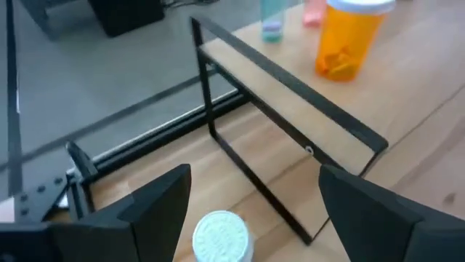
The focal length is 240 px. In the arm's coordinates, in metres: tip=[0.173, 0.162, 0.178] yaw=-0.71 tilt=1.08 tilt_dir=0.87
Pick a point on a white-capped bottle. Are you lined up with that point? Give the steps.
White-capped bottle: at (221, 236)
Spot straight below the gripper: (252, 235)
Gap right in the picture ≈ -0.023 m
Gap up in the picture ≈ 0.000 m
Picture right, in the arm's axes = (cos(yaw), sin(yaw)) = (cos(-0.71), sin(-0.71)) = (0.758, -0.652)
Picture up, in the arm's axes = (-sin(yaw), cos(yaw)) = (0.652, 0.758)
Move = gap right × picture right + gap up × picture up = -0.023 × (0.758, -0.652) + 0.000 × (0.652, 0.758) = (-0.017, 0.015) m
Goal = tip + move = (0.173, 0.162) + (-0.017, 0.015) = (0.156, 0.177) m
Distance to move = √((-0.017)² + 0.015²) = 0.023 m
Lined up (within 0.02 m)? 0.023 ≥ 0.02, so no
